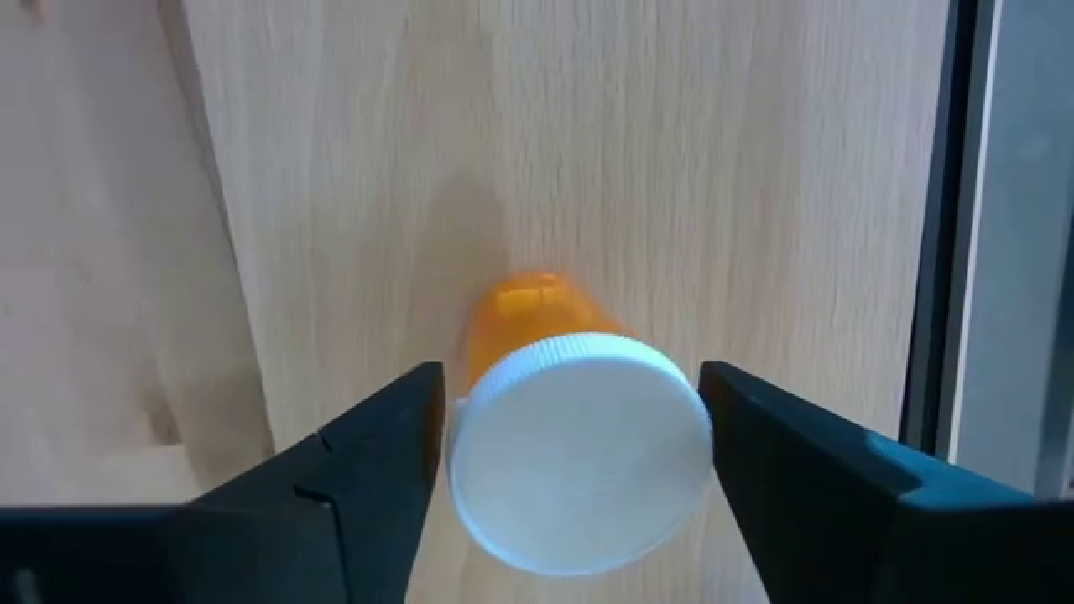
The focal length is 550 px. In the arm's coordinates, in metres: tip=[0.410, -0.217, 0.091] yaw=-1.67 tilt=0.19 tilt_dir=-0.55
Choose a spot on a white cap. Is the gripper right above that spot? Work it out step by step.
White cap: pixel (578, 440)
Where the gripper would land: (591, 398)
Error right in the picture ≈ -0.006 m
Error up in the picture ≈ 0.001 m
Picture right, in the arm's axes = (cos(yaw), sin(yaw)) = (cos(-1.67), sin(-1.67)) = (-0.099, -0.995)
Picture up, in the arm's axes = (-sin(yaw), cos(yaw)) = (0.995, -0.099)
Move = error right * picture right + error up * picture up = -0.006 * (-0.099, -0.995) + 0.001 * (0.995, -0.099) = (0.002, 0.006) m
New position = tip + move = (0.410, -0.217) + (0.002, 0.006) = (0.412, -0.211) m
Length of the move = sqrt(0.002^2 + 0.006^2) = 0.006 m
Lined up (within 0.02 m)? 0.006 < 0.02, so yes
